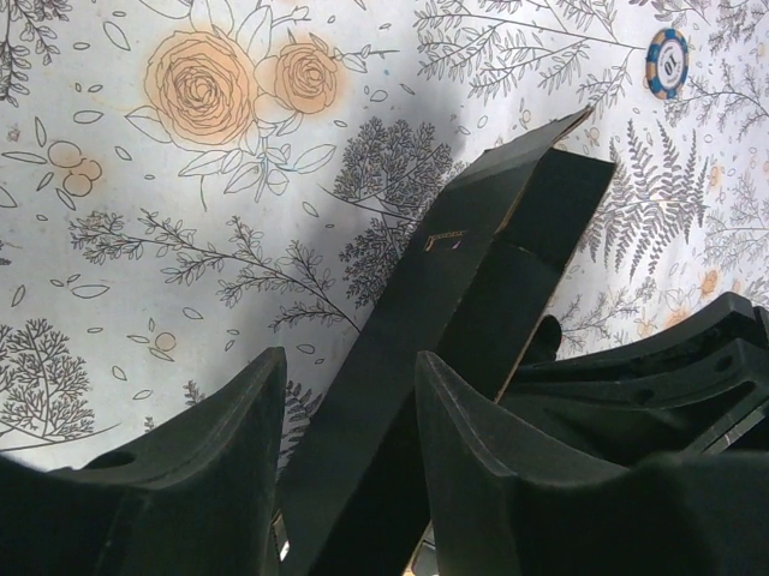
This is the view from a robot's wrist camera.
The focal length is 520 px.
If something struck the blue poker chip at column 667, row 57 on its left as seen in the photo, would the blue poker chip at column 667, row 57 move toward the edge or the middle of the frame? The edge
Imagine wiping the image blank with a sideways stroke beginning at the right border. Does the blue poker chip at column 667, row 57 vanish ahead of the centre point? Yes
